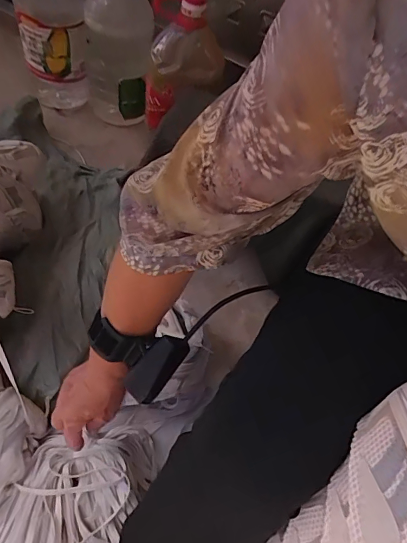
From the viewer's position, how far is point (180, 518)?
33.2 centimetres

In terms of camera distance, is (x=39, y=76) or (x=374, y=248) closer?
(x=374, y=248)

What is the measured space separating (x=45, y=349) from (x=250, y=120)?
56.9cm

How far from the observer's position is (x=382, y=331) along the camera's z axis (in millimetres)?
357

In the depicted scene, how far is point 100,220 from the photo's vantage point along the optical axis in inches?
32.18

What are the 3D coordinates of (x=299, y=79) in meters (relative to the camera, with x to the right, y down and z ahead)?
(0.049, -0.098, 0.216)

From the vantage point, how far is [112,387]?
1.457 ft

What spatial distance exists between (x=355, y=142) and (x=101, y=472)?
493 mm

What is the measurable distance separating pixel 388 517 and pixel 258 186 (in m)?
0.22

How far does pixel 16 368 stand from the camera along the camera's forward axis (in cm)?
66.3

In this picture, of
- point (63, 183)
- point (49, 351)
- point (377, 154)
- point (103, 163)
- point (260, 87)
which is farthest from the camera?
point (103, 163)

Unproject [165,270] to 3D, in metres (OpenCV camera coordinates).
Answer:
(-0.032, -0.001, 0.349)

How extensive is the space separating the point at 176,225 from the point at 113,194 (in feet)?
1.77

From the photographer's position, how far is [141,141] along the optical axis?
3.987 ft

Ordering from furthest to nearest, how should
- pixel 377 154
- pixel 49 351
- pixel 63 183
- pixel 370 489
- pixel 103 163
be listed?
pixel 103 163, pixel 63 183, pixel 49 351, pixel 370 489, pixel 377 154

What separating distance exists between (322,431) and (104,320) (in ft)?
0.73

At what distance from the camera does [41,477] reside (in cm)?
53.6

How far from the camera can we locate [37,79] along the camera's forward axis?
118.4 cm

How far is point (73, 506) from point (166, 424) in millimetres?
183

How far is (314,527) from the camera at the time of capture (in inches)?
12.55

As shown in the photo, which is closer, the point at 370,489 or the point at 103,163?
the point at 370,489

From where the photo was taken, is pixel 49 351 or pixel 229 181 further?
pixel 49 351

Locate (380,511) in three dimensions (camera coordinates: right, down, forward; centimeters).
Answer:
(11.0, 15.0, 25.8)
